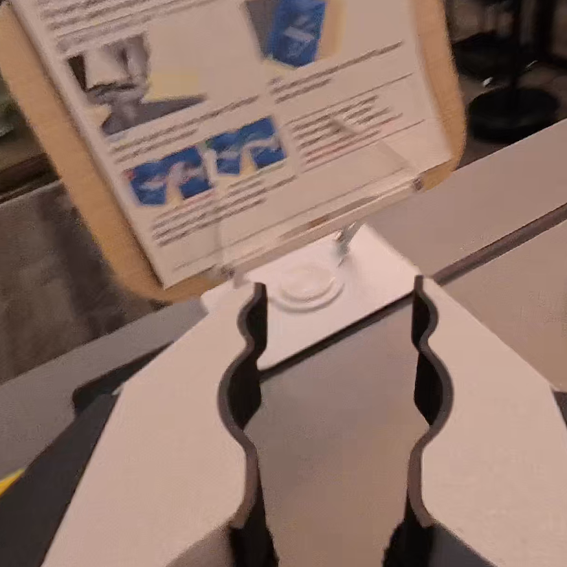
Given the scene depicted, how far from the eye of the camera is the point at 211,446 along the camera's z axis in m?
0.082

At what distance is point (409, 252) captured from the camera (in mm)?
618

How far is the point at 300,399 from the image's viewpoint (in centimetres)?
49.2

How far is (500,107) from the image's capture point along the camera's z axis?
2153mm

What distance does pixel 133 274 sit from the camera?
16.95 inches
